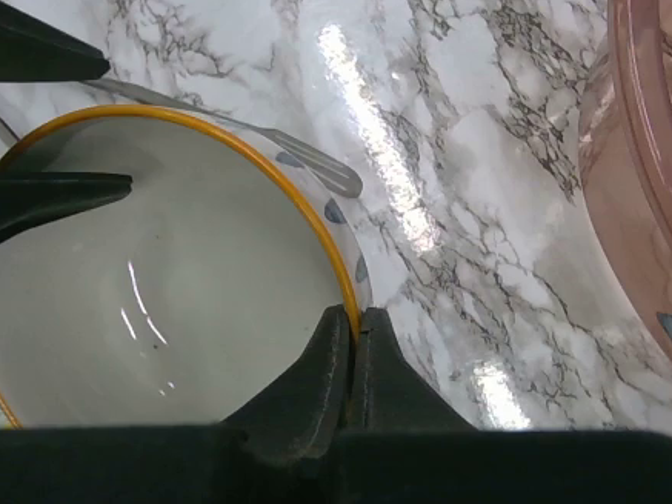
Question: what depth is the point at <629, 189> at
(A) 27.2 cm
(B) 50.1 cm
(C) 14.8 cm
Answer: A

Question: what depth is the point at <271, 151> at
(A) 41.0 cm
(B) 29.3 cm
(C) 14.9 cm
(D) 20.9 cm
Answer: C

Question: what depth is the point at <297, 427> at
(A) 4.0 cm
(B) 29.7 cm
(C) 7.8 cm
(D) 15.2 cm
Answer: C

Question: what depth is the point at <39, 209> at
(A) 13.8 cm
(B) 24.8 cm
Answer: A

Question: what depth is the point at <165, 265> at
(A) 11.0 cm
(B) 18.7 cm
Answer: B

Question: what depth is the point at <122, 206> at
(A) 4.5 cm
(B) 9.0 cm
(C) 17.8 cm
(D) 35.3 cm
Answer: C

